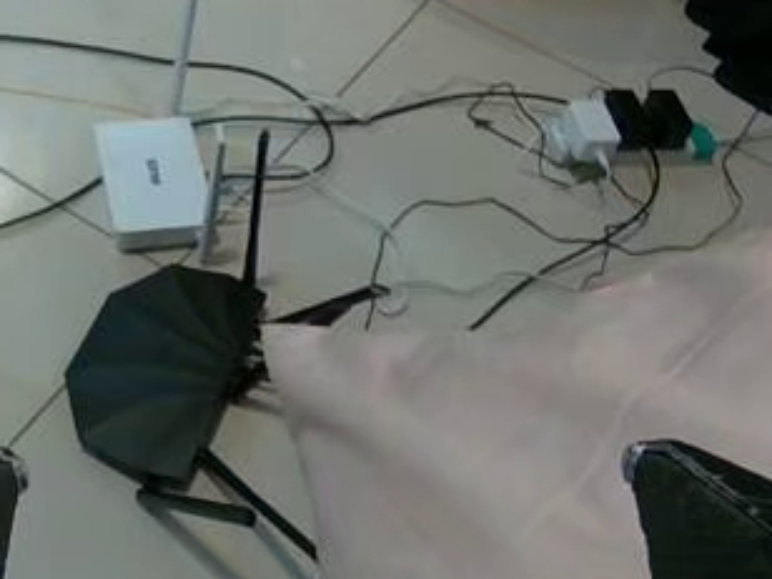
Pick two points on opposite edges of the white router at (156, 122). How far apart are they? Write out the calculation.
True span ~ 9.2 cm
Endpoints: (98, 126), (188, 121)
Span in pixels = sqrt((188 - 98)**2 + (126 - 121)**2) = 90 px
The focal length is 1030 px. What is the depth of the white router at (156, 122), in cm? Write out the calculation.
Distance from the camera = focal length * true span / span in pixels = 1030 * 9.2 / 90 = 105.3 cm
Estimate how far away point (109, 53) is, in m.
1.150
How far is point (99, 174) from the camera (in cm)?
105.0
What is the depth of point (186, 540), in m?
0.857
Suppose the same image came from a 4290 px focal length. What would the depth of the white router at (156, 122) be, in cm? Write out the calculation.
Distance from the camera = focal length * true span / span in pixels = 4290 * 9.2 / 90 = 438.5 cm
